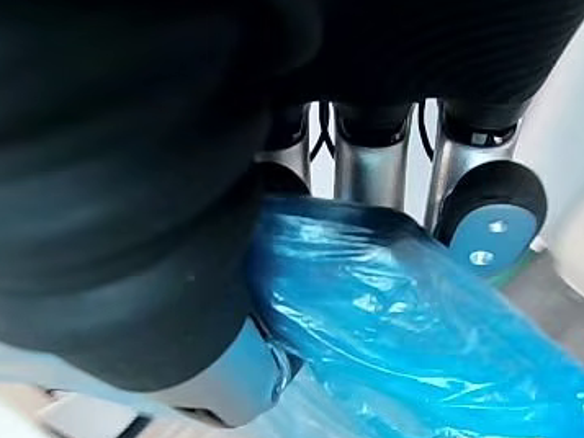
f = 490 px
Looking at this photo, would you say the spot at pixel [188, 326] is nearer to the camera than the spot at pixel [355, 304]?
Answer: Yes.
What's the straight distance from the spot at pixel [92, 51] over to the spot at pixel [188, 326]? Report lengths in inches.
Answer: 1.7 inches
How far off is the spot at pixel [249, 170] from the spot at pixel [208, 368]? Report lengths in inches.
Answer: approx 1.5 inches
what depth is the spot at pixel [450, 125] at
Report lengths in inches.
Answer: The depth is 4.8 inches.
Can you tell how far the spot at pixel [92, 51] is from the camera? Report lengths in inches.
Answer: 2.0 inches, roughly.
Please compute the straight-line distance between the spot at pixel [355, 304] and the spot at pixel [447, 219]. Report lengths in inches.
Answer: My estimate is 1.7 inches.
